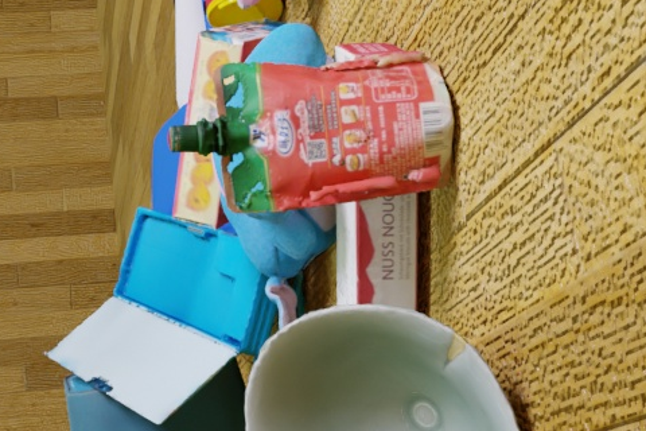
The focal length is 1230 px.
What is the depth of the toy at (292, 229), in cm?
82.5
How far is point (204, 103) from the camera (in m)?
0.933
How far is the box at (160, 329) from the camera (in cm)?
105.7
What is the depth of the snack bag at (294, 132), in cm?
67.8
